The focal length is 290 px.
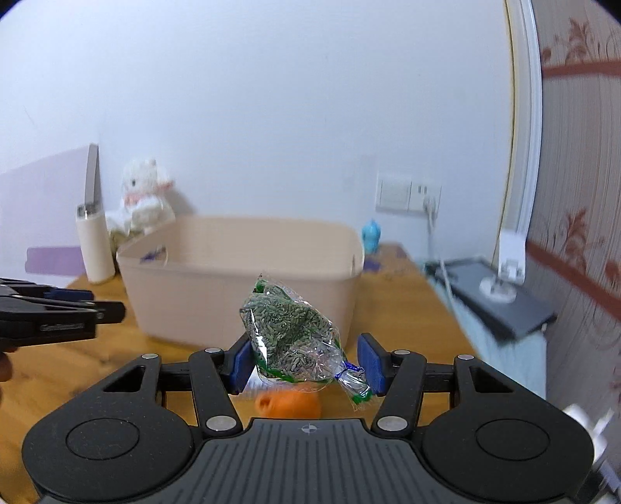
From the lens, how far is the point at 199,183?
690 millimetres

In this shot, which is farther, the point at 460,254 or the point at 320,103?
the point at 460,254

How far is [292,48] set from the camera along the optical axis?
54.6 centimetres

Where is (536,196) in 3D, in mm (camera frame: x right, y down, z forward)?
(646, -216, 620)

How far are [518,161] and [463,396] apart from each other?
868mm

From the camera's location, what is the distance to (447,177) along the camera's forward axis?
68.0cm

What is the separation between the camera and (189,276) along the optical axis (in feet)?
0.901

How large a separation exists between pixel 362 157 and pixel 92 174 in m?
0.761

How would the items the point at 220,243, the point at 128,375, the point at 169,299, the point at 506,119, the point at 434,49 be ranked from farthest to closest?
the point at 506,119 → the point at 434,49 → the point at 220,243 → the point at 169,299 → the point at 128,375

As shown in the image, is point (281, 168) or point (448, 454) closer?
point (448, 454)

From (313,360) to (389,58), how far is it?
735 mm

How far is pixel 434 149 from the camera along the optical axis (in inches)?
25.57

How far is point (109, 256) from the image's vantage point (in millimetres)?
484

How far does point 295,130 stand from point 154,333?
54.7 centimetres

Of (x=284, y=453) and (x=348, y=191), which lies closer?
(x=284, y=453)

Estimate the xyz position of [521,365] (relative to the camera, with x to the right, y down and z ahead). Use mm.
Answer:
(445, 198, 469)

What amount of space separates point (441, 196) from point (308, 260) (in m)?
0.462

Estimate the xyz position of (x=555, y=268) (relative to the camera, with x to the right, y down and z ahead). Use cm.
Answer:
(63.7, -0.9, 55.2)

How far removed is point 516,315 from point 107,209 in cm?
111.1

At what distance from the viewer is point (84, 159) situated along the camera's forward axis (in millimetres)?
591

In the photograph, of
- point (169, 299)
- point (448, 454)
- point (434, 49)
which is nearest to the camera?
point (448, 454)

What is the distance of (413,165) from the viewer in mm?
670

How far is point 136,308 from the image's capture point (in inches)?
12.47
